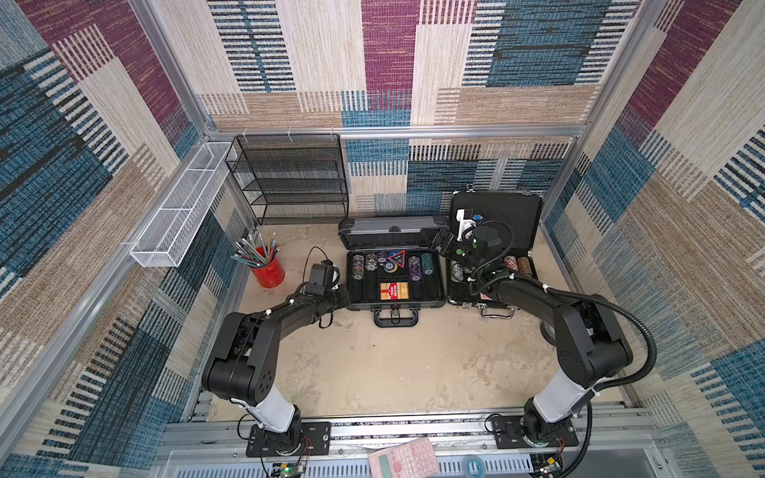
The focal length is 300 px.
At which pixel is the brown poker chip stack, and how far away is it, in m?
(525, 271), 1.013 m
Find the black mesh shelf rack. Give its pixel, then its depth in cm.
(286, 179), 112.1 cm
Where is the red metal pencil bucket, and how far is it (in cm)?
(271, 275), 97.9 cm
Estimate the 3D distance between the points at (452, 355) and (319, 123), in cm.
81.5
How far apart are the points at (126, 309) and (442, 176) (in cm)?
99.1
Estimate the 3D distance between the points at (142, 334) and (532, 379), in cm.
99.9
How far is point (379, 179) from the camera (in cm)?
113.4
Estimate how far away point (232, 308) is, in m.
1.013
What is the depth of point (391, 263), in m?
1.072
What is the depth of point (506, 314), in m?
0.951
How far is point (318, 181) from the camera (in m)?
1.130
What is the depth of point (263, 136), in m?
0.937
